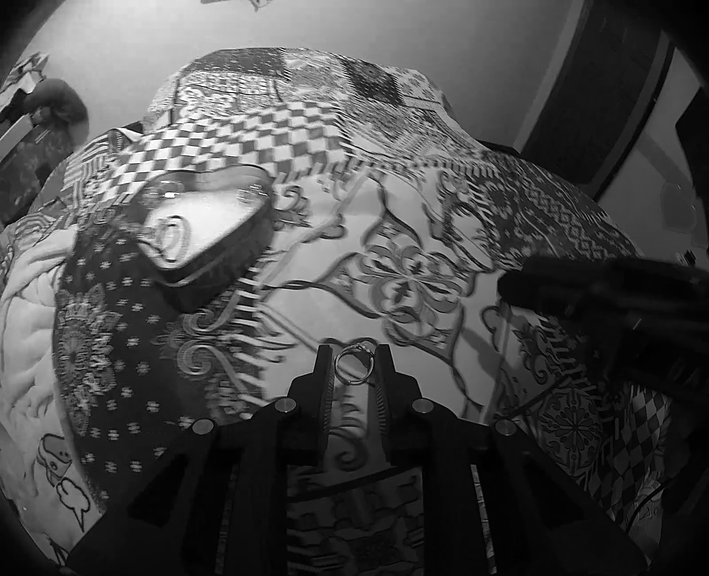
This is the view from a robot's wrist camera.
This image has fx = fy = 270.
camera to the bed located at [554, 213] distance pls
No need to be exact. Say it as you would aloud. two hundred twenty-two millimetres
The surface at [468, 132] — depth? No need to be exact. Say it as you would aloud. one thousand six hundred eighty-one millimetres
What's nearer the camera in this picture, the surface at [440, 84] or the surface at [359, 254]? the surface at [359, 254]
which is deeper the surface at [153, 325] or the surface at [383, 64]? the surface at [383, 64]
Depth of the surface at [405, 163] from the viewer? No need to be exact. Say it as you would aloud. two hundred seventeen millimetres
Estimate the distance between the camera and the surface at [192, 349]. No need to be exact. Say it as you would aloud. one hundred fourteen millimetres
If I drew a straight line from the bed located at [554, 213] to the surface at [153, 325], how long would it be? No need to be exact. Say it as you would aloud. three hundred forty-eight millimetres
